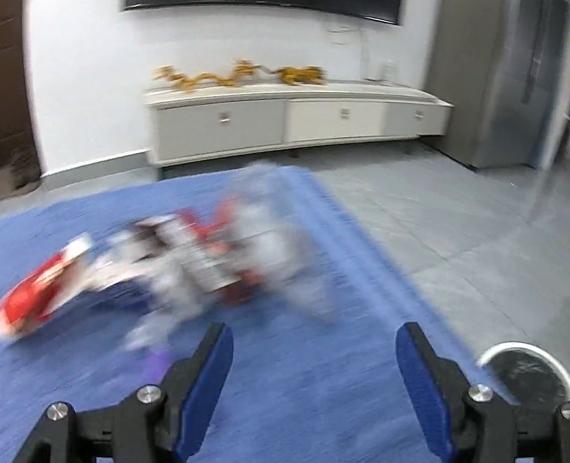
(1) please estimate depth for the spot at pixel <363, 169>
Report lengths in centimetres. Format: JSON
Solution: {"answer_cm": 176.2}
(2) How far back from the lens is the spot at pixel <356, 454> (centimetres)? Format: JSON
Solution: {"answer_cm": 19.8}
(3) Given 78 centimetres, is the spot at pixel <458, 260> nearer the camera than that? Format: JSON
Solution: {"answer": false}
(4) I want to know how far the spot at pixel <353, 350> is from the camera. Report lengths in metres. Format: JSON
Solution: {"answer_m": 0.277}
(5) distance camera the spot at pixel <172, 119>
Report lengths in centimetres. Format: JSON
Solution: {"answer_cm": 128.8}
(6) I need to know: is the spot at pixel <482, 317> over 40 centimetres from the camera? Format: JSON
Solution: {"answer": true}
